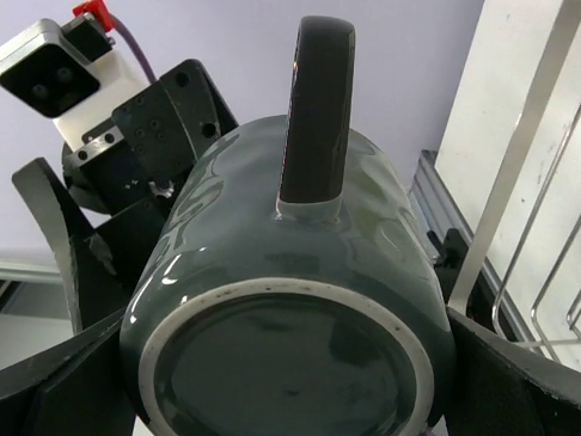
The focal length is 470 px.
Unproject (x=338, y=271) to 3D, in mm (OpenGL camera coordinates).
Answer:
(9, -10, -89)

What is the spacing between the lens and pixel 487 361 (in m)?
0.10

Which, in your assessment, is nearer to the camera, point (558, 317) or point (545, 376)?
point (545, 376)

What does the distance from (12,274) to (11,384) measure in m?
0.94

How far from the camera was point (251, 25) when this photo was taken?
2.183 ft

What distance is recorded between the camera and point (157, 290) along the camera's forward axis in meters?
0.09

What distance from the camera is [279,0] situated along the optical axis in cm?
64.8

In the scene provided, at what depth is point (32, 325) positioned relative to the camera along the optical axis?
11.219 ft

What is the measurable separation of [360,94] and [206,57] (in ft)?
0.77

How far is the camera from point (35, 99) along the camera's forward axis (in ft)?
0.88

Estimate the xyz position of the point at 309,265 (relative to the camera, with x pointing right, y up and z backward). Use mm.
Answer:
(3, -9, -88)

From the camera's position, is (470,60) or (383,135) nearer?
(470,60)

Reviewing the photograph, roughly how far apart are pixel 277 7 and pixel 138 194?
45.9 centimetres

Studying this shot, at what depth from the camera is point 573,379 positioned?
3.27 inches

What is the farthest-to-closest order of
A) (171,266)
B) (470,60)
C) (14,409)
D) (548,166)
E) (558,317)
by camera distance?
(470,60)
(548,166)
(558,317)
(171,266)
(14,409)

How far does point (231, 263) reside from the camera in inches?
3.53

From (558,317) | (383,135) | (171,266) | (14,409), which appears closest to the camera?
(14,409)

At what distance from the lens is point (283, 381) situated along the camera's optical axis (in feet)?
0.33

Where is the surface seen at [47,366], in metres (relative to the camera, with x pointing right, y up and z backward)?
(-0.048, -0.029, -0.091)

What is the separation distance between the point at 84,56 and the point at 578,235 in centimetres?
38.6

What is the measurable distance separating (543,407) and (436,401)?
31 millimetres

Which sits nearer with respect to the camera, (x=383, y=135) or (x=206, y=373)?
(x=206, y=373)

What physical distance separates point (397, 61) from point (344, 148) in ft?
2.13
